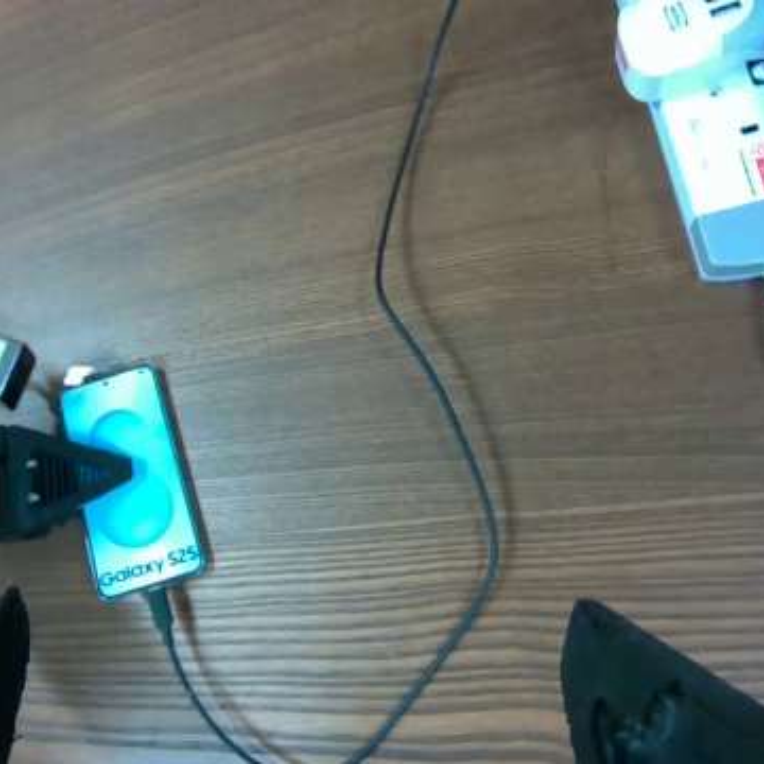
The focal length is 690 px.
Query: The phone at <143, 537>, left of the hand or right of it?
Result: Left.
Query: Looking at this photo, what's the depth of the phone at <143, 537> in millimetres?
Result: About 441 mm.
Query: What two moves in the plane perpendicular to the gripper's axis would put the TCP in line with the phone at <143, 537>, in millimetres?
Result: 99 mm to the left; 204 mm down.
